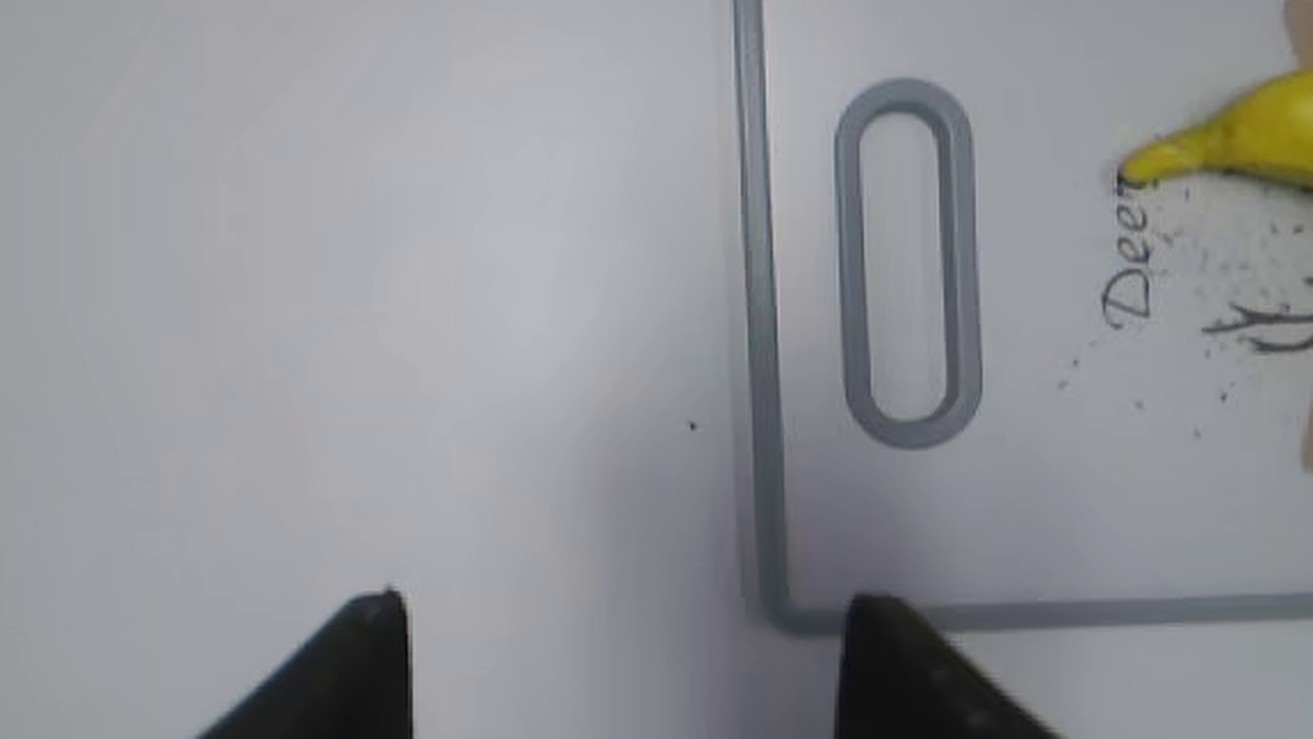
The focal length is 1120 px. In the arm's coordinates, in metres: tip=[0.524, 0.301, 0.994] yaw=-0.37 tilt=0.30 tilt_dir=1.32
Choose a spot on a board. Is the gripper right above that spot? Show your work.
Board: at (1118, 482)
Going straight down, the gripper lands at: (640, 439)
Offset right in the image ≈ 0.142 m
Offset up in the image ≈ -0.008 m
Image right, in the arm's axes = (cos(yaw), sin(yaw)) = (cos(-0.37), sin(-0.37)) = (0.932, -0.362)
Image up, in the arm's axes = (-sin(yaw), cos(yaw)) = (0.362, 0.932)
Move = offset right × image right + offset up × image up = 0.142 × (0.932, -0.362) + (-0.008) × (0.362, 0.932) = (0.129, -0.059) m
New position = tip + move = (0.524, 0.301) + (0.129, -0.059) = (0.653, 0.242) m
Distance to move = √(0.129² + (-0.059)²) = 0.142 m
Lined up (within 0.02 m)? 0.142 ≥ 0.02, so no
